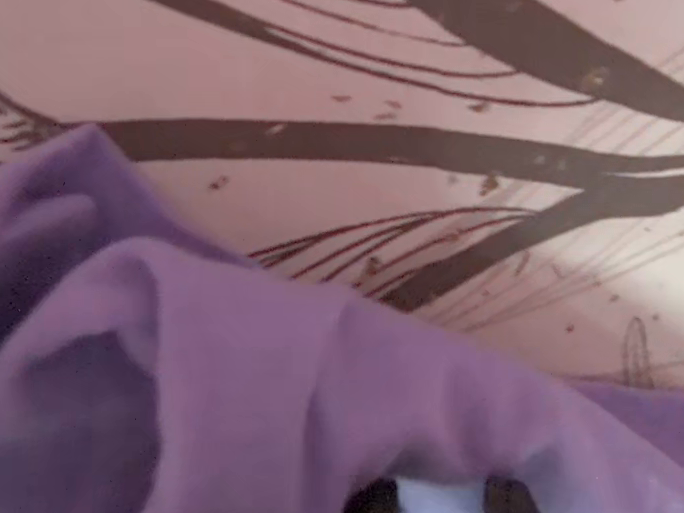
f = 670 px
Pixel (x=214, y=205) — depth? Tell me briefly. -> Looks like 9.9 cm.
Let me know the depth of pixel (x=443, y=455). Tell me briefly. -> About 9.5 cm from the camera.
Find the distance between pixel (x=78, y=290) and the camera. Answer in a sentence. -> It's 9.1 cm away.
How far from pixel (x=239, y=164) is pixel (x=624, y=236)? Tell me briefly. -> About 6.4 cm.
